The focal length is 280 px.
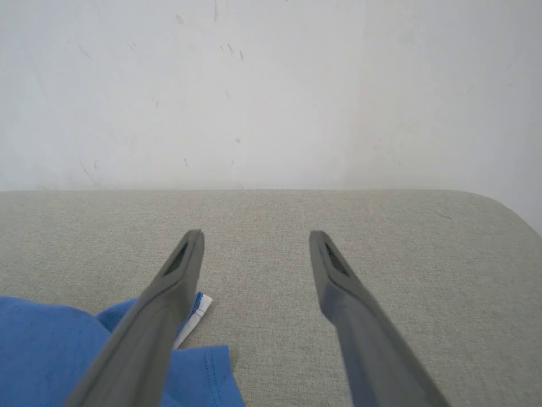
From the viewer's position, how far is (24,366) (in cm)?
17.1

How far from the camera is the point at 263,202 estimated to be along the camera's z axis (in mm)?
435

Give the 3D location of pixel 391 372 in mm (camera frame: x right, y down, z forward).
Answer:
(26, 37, 61)

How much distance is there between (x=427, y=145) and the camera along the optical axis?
536mm

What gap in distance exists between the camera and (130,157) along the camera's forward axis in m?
0.615

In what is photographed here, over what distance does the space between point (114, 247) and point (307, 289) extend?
9.66 inches

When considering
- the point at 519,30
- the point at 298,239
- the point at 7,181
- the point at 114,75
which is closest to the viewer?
the point at 298,239

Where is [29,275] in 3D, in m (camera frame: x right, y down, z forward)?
(-0.282, 0.084, 0.306)

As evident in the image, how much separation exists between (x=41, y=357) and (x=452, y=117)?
63.4 centimetres

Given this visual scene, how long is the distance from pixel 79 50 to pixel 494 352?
72.4 centimetres

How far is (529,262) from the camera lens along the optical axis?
321 millimetres

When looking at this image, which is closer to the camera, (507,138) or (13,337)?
(13,337)

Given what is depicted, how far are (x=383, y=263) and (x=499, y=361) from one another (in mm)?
124

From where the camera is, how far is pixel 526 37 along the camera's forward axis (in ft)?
1.388

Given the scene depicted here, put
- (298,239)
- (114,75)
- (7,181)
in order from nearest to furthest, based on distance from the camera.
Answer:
(298,239) < (114,75) < (7,181)

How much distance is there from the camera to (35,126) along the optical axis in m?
0.593

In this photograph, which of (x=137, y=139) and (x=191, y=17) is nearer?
(x=191, y=17)

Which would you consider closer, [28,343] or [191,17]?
[28,343]

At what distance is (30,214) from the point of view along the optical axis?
43.4cm

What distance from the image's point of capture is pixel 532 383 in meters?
0.207

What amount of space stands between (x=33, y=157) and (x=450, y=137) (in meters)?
0.920

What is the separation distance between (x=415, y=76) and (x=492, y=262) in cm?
31.7

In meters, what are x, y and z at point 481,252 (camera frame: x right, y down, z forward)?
(0.246, 0.058, 0.331)
